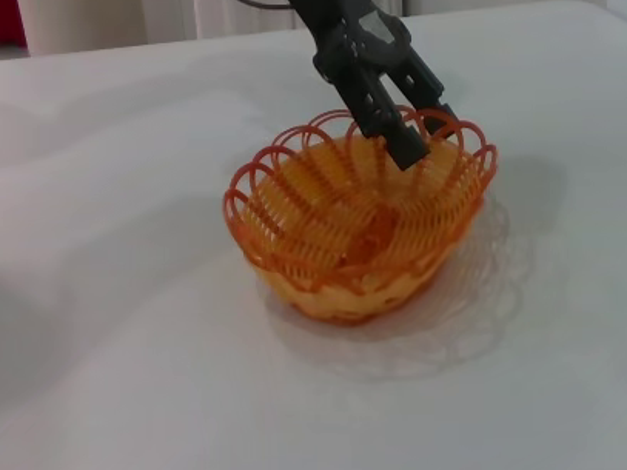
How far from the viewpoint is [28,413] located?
400 millimetres

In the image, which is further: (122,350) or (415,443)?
(122,350)

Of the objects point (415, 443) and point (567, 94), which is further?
point (567, 94)

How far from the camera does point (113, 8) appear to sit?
2154 mm

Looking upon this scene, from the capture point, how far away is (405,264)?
1.356 ft

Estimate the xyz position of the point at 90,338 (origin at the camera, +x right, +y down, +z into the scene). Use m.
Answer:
(-0.102, 0.048, 0.444)

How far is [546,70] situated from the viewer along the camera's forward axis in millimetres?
731

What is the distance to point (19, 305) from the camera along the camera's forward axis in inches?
18.61

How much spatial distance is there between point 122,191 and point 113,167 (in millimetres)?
39

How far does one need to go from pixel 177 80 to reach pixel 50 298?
0.313 m

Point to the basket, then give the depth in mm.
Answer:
[347, 231], 484 mm

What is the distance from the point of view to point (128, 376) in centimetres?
41.7

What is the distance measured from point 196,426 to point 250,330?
0.220 feet

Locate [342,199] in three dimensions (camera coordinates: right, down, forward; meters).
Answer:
(0.016, -0.019, 0.505)

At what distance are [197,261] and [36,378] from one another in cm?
11.0

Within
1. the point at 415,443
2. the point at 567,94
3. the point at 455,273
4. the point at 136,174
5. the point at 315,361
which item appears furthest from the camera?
the point at 567,94

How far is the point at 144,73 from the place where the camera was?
76.9 cm

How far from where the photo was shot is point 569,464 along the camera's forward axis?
1.143 feet
